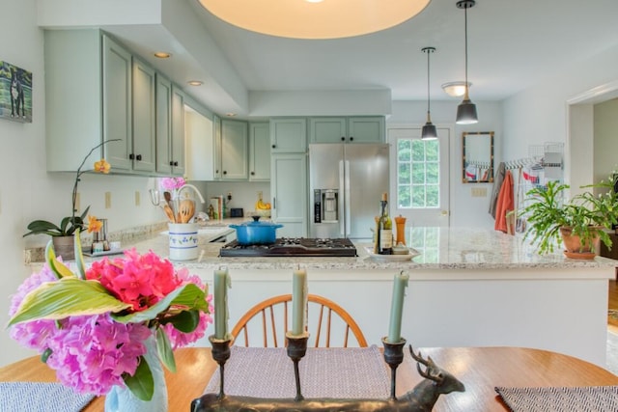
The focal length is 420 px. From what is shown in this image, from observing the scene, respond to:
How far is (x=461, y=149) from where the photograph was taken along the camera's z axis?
534 centimetres

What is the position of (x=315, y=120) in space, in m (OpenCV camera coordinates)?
(0.07, -0.96, 4.63)

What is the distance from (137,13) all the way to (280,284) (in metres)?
1.51

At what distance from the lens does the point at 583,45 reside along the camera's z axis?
133 inches

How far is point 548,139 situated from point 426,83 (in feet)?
4.62

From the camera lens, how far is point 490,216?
17.6ft

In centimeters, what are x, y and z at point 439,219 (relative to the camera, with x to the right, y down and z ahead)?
(169, 17, 536)

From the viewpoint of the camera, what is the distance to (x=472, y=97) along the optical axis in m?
5.14

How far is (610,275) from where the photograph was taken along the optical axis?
6.42ft

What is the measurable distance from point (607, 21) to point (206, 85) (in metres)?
2.93

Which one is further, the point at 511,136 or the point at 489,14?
the point at 511,136

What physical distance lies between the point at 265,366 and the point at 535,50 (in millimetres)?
3547

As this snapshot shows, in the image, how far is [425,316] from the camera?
2.01 meters

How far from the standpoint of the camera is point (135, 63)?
2.47m

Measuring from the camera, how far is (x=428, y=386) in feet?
1.95

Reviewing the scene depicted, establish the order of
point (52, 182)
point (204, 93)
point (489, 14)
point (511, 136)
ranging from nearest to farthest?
1. point (52, 182)
2. point (489, 14)
3. point (204, 93)
4. point (511, 136)

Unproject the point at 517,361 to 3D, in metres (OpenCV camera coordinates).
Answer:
(0.59, 0.44, 1.17)

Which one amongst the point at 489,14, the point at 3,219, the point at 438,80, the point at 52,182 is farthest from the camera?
the point at 438,80

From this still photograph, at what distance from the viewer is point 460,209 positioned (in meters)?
5.37

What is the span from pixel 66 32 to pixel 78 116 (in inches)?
17.0

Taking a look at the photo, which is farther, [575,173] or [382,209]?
[575,173]

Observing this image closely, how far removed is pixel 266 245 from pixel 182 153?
60.5 inches
